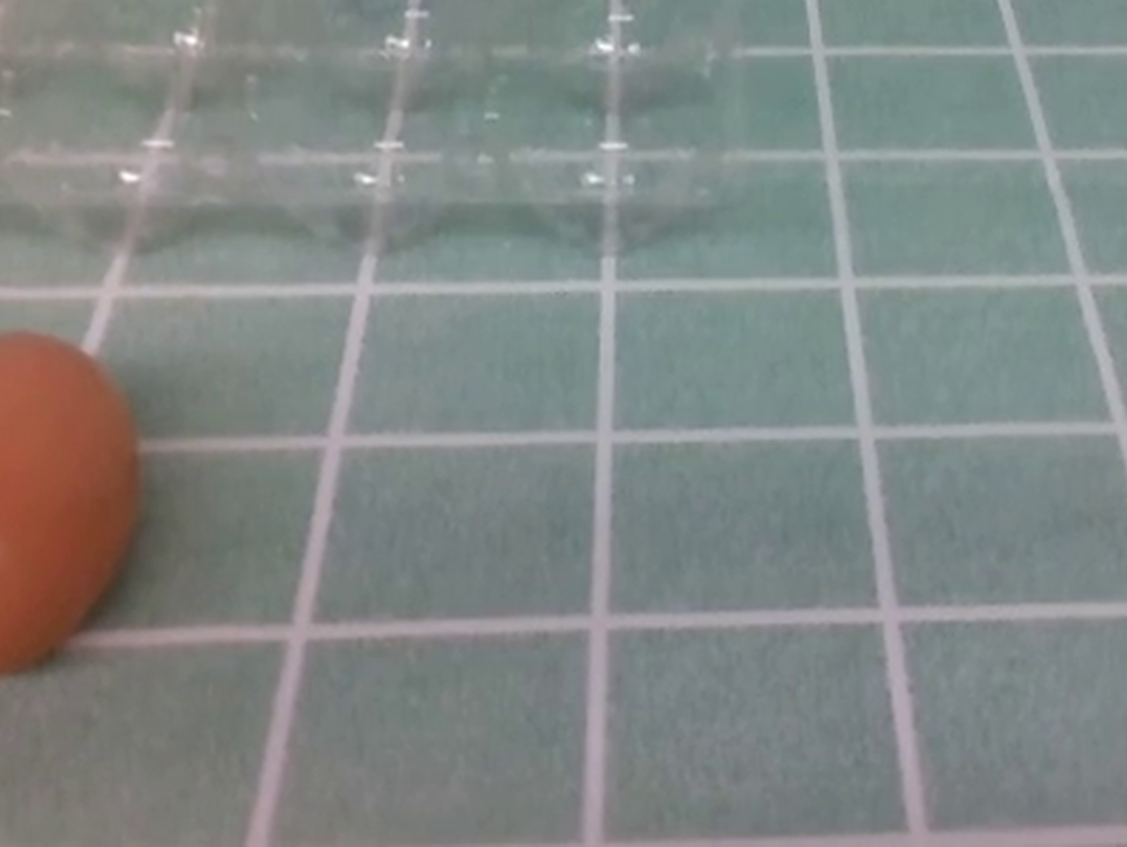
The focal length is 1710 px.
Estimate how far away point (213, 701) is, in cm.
28.0
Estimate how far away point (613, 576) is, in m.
0.304
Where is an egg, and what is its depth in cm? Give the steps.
Location: (12, 429)
Opposite edges: (15, 332), (15, 669)
Span in the image = 669 - 332 = 337 px
Actual span ≈ 5.4 cm
Depth = focal length * actual span / span in the image = 1710 * 5.4 / 337 = 27.4 cm
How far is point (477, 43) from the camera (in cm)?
41.8
